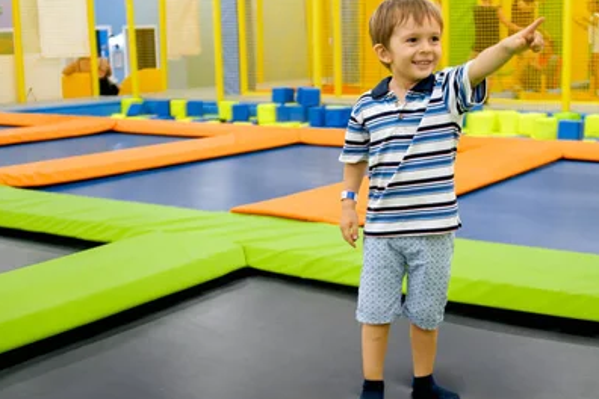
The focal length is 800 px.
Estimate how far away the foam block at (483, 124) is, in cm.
652.0
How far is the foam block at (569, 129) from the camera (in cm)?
594.9
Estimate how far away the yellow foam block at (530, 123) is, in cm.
635.2
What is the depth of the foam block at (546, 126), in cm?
608.6
